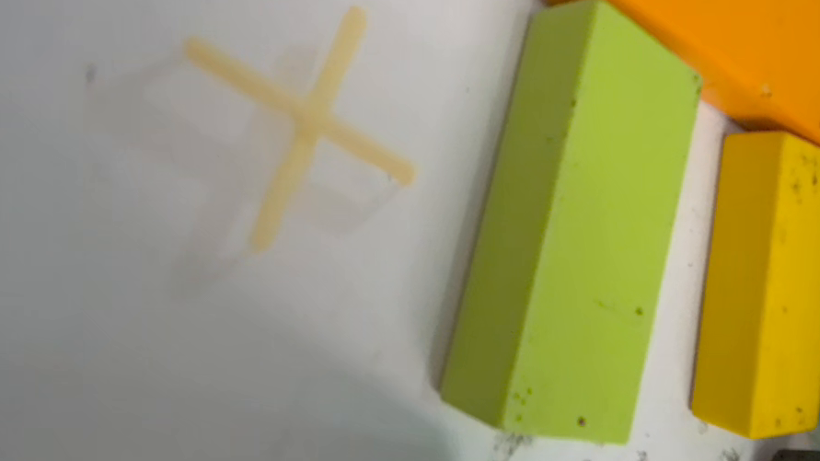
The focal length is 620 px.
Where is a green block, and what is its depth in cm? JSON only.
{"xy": [602, 112], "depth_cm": 9.3}
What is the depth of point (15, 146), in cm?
6.2
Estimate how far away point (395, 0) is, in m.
0.087
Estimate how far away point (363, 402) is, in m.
0.087
